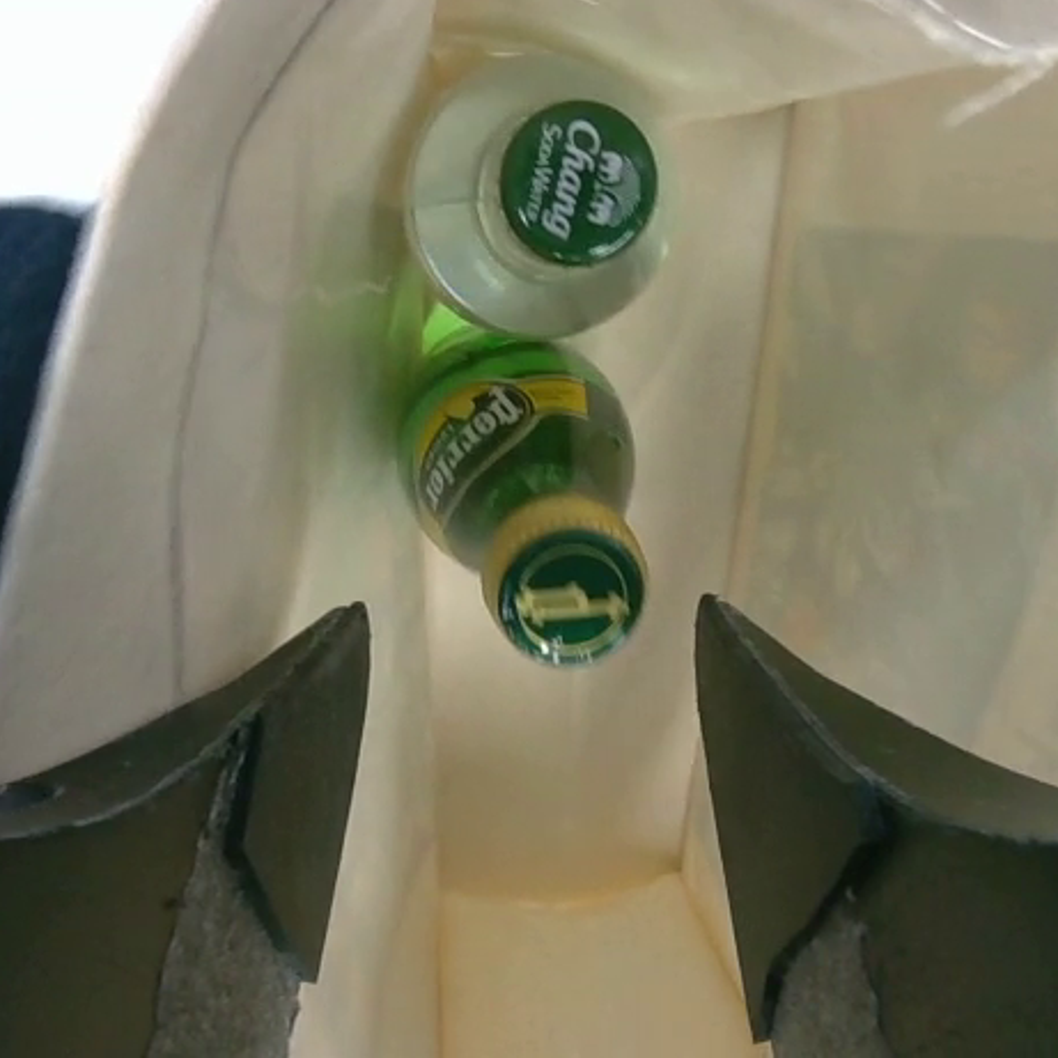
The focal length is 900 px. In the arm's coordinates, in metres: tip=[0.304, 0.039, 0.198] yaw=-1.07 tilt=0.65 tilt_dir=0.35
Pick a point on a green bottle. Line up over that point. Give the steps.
Green bottle: pixel (517, 437)
Going straight down, the gripper lands at: (528, 621)
Error right in the image ≈ 0.003 m
Error up in the image ≈ 0.022 m
Image right, in the arm's axes = (cos(yaw), sin(yaw)) = (cos(-1.07), sin(-1.07)) = (0.480, -0.877)
Image up, in the arm's axes = (-sin(yaw), cos(yaw)) = (0.877, 0.480)
Move = error right × image right + error up × image up = 0.003 × (0.480, -0.877) + 0.022 × (0.877, 0.480) = (0.021, 0.008) m
Goal = tip + move = (0.304, 0.039) + (0.021, 0.008) = (0.325, 0.047) m
Distance to move = √(0.021² + 0.008²) = 0.022 m
Lined up before moving (within 0.02 m)? 0.022 ≥ 0.02, so no
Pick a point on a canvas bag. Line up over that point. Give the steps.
Canvas bag: pixel (935, 363)
Going straight down, the gripper lands at: (528, 621)
Error right in the image ≈ 0.112 m
Error up in the image ≈ 0.034 m
Image right, in the arm's axes = (cos(yaw), sin(yaw)) = (cos(-1.07), sin(-1.07)) = (0.480, -0.877)
Image up, in the arm's axes = (-sin(yaw), cos(yaw)) = (0.877, 0.480)
Move = error right × image right + error up × image up = 0.112 × (0.480, -0.877) + 0.034 × (0.877, 0.480) = (0.084, -0.082) m
Goal = tip + move = (0.304, 0.039) + (0.084, -0.082) = (0.388, -0.043) m
Distance to move = √(0.084² + (-0.082)²) = 0.117 m
Lined up before moving (within 0.02 m)? 0.117 ≥ 0.02, so no
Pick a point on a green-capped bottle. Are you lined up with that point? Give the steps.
Green-capped bottle: pixel (538, 175)
Going straight down, the gripper lands at: (528, 621)
Error right in the image ≈ 0.004 m
Error up in the image ≈ 0.072 m
Image right, in the arm's axes = (cos(yaw), sin(yaw)) = (cos(-1.07), sin(-1.07)) = (0.480, -0.877)
Image up, in the arm's axes = (-sin(yaw), cos(yaw)) = (0.877, 0.480)
Move = error right × image right + error up × image up = 0.004 × (0.480, -0.877) + 0.072 × (0.877, 0.480) = (0.065, 0.031) m
Goal = tip + move = (0.304, 0.039) + (0.065, 0.031) = (0.369, 0.070) m
Distance to move = √(0.065² + 0.031²) = 0.072 m
Lined up (within 0.02 m)? 0.072 ≥ 0.02, so no
